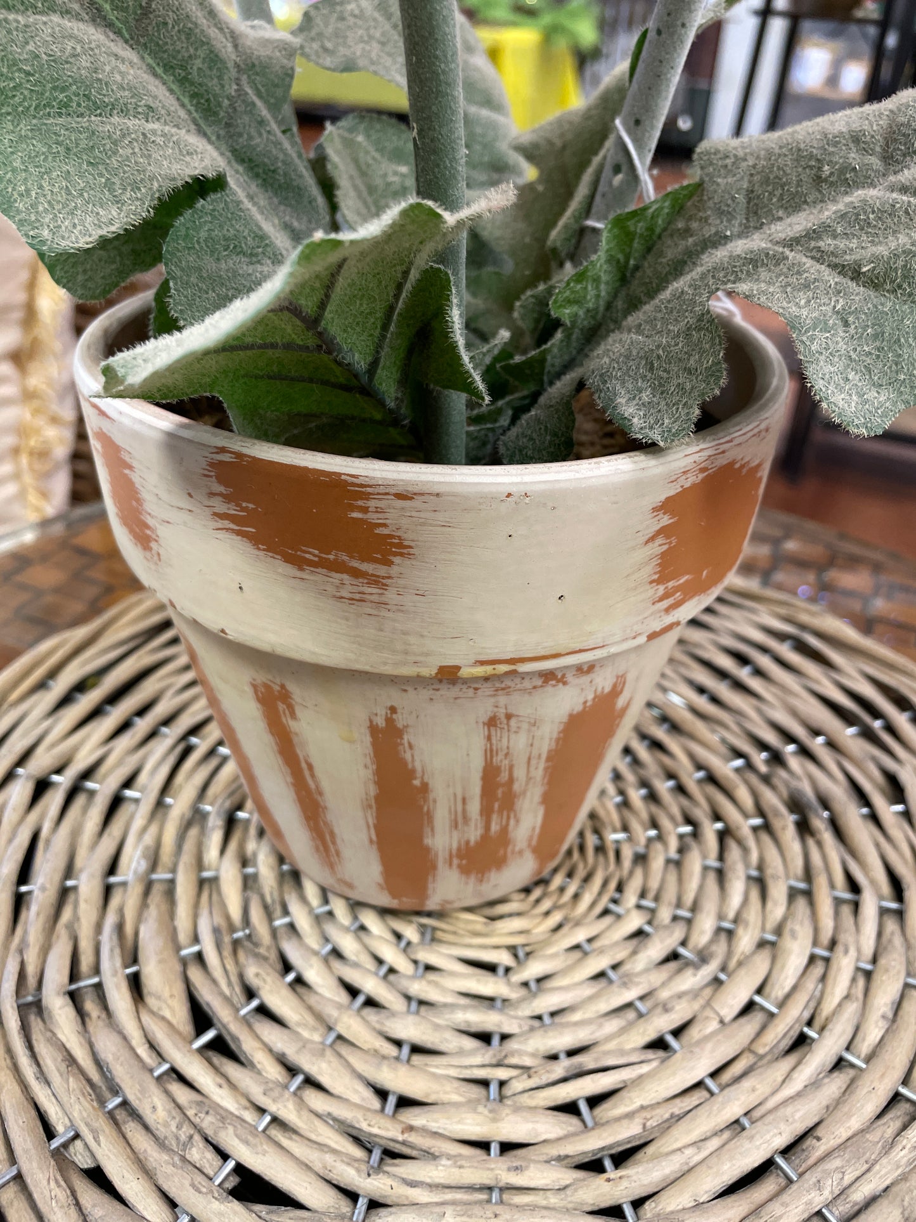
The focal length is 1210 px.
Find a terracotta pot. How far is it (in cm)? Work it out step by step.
Location: (428, 624)
Edge pixels: (174, 615), (691, 615)
Apparent size = 691 − 174 = 517 px
True size ≈ 12.1 cm
Distance = focal length × true size / apparent size = 1210 × 12.1 / 517 = 28.3 cm
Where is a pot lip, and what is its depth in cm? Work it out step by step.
Location: (445, 472)
Edge pixels: (83, 394), (767, 413)
Apparent size = √((767 − 83)² + (413 − 394)²) = 684 px
True size ≈ 15.1 cm
Distance = focal length × true size / apparent size = 1210 × 15.1 / 684 = 26.7 cm
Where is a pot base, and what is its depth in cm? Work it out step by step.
Location: (421, 767)
Edge pixels: (234, 759), (605, 770)
Apparent size = √((605 − 234)² + (770 − 759)²) = 371 px
True size ≈ 9.8 cm
Distance = focal length × true size / apparent size = 1210 × 9.8 / 371 = 32.0 cm
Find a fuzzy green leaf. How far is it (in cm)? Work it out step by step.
Location: (328, 341)
Edge pixels: (108, 392), (503, 201)
Apparent size = √((503 − 108)² + (392 − 201)²) = 439 px
True size ≈ 9.1 cm
Distance = focal length × true size / apparent size = 1210 × 9.1 / 439 = 25.1 cm
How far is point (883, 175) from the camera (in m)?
0.269
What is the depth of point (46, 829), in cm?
37.1
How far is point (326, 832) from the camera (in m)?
0.338
